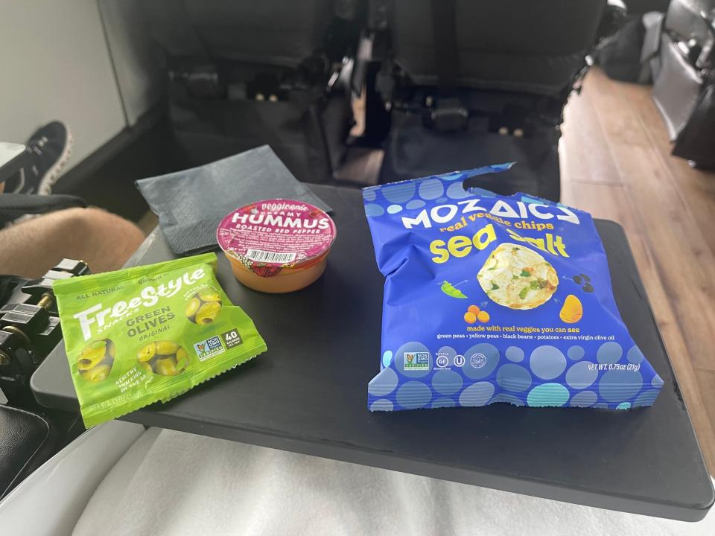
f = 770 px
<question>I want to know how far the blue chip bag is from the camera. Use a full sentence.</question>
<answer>The depth at the blue chip bag is 39.2 centimetres.</answer>
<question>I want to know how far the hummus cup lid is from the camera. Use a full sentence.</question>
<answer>The depth at the hummus cup lid is 45.9 centimetres.</answer>
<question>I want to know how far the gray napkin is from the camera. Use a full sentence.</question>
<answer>The depth at the gray napkin is 53.1 centimetres.</answer>
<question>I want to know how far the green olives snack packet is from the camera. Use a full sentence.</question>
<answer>The depth at the green olives snack packet is 40.9 centimetres.</answer>
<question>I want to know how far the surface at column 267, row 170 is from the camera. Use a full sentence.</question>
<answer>The depth at the surface at column 267, row 170 is 55.1 centimetres.</answer>
